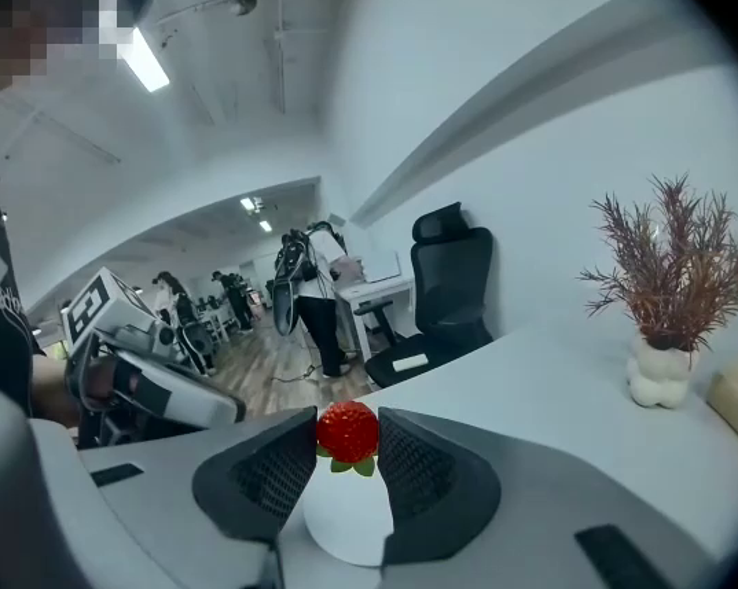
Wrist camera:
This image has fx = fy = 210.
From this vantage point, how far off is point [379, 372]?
about 97 centimetres
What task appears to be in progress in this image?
The gripper appears to be picking up or placing a red strawberry at a white table.
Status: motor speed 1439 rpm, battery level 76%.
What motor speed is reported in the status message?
The reported motor speed is 1439 rpm.
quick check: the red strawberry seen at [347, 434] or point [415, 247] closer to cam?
the red strawberry seen at [347, 434]
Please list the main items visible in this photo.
Gripper, red strawberry, white table, office chair, vase with reddish plant, people
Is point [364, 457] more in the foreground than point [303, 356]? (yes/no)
yes
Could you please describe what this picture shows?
A gripper with dark textured jaws holds a red strawberry-like object above a white surface, in a bright room with an office chair, a potted reddish plant and several people in the background.
